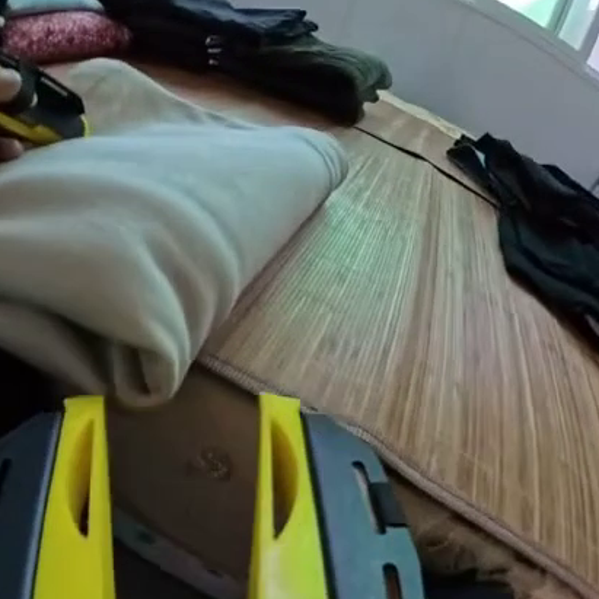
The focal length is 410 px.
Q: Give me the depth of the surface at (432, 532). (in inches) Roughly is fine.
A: 9
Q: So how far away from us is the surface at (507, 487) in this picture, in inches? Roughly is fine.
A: 11
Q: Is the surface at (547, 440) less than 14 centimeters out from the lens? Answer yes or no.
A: No
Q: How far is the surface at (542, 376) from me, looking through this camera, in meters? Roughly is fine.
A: 0.42
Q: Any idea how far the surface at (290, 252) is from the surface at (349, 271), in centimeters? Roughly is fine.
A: 6
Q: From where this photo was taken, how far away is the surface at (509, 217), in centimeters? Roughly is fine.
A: 80
